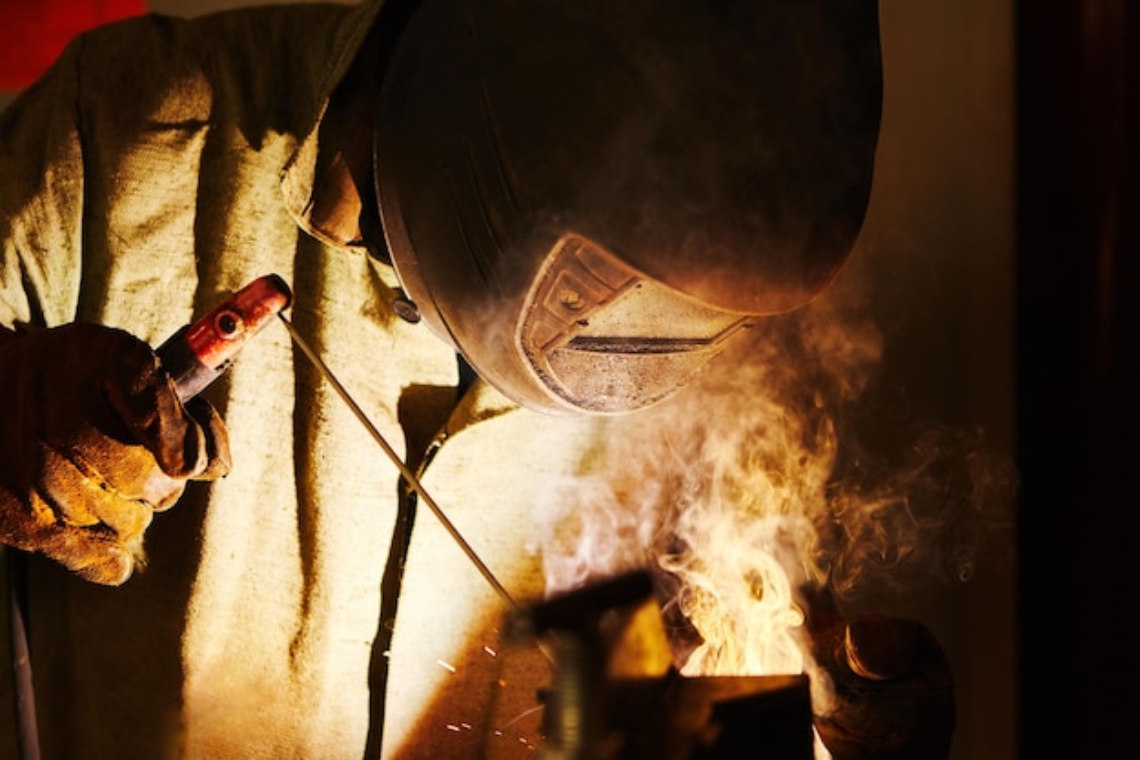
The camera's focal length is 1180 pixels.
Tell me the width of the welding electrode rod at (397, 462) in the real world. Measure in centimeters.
roughly 0.3 cm
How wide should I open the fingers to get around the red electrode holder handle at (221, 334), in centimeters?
roughly 2.9 cm
